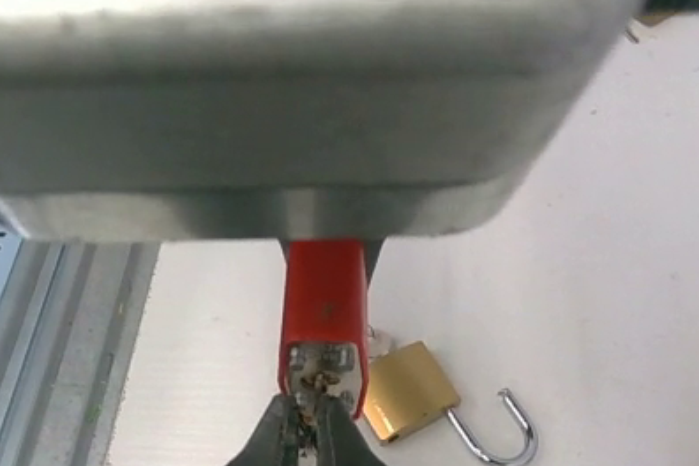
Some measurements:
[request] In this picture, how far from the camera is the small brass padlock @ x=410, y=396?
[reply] Approx. 13.8 in.
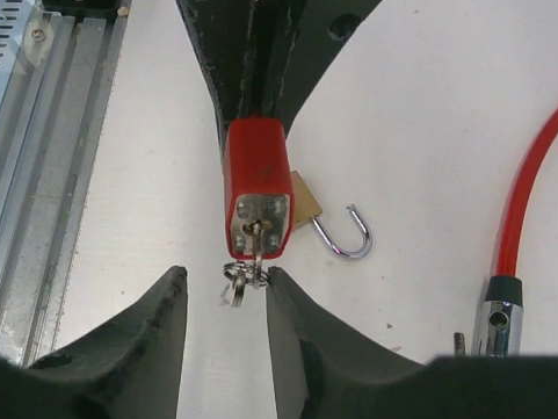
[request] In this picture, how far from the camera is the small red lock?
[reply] Approx. 4.7 in.
